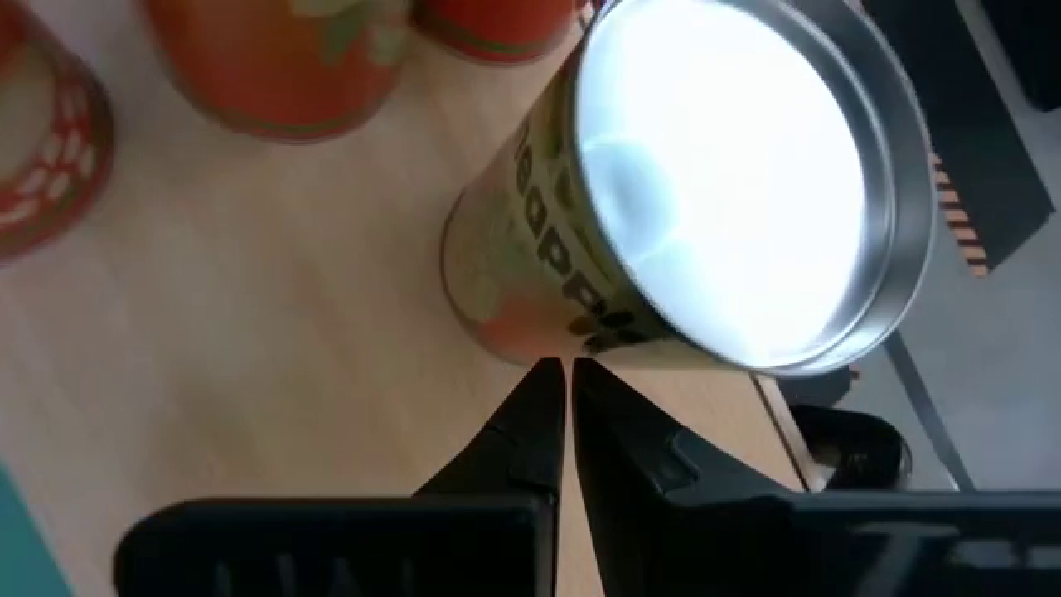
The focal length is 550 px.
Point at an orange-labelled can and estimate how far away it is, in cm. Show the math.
Location: (506, 32)
Edges: (425, 32), (566, 32)
Span in pixels = 566 − 425 = 141 px
True span ≈ 4.5 cm
Depth = focal length × true span ÷ span in pixels = 550 × 4.5 ÷ 141 = 17.6 cm
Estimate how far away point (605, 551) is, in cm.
8.2
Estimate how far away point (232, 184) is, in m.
0.15
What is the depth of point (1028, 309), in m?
1.76
